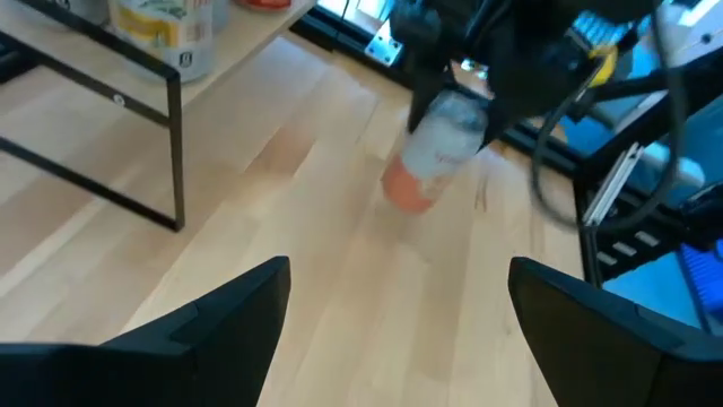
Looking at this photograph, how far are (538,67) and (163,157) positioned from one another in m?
0.354

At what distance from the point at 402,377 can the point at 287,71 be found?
1.401 feet

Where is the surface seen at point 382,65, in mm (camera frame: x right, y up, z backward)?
(29, 236, -605)

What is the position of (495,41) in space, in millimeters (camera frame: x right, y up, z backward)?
(95, 121, -266)

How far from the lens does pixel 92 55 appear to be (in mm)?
224

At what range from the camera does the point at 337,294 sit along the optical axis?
36.3 centimetres

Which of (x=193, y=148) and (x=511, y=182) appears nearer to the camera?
(x=193, y=148)

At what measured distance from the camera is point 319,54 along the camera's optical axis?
1.907ft

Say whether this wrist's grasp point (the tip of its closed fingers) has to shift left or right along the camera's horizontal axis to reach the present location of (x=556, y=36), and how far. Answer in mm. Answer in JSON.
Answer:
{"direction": "right", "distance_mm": 114}

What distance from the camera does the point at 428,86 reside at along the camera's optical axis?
0.309 m

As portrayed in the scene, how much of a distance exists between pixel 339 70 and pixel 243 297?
0.553 metres

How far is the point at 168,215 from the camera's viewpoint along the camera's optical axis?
0.344 metres

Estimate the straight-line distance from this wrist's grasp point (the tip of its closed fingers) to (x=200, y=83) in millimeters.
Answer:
217

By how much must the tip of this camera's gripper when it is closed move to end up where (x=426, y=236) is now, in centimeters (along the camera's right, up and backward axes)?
(6.5, -1.7, -33.9)

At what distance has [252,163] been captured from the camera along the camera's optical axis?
0.415m

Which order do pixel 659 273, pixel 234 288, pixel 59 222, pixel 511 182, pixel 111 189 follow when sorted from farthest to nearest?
pixel 659 273, pixel 511 182, pixel 111 189, pixel 59 222, pixel 234 288

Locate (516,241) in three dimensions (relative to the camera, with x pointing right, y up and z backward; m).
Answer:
(0.212, -0.047, -0.508)

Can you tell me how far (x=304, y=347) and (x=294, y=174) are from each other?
0.195 m

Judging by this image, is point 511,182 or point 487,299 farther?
point 511,182

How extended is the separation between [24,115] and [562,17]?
468 mm

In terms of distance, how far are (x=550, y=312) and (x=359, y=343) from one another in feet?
0.928

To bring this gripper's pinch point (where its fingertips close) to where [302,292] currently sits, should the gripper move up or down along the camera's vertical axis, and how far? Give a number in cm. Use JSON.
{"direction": "down", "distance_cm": 6.2}

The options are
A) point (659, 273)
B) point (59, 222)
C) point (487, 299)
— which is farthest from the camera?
point (659, 273)

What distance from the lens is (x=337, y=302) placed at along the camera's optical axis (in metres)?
0.358

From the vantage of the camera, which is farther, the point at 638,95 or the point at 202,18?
the point at 638,95

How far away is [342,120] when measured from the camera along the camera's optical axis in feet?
1.686

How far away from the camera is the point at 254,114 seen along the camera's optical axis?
1.499 ft
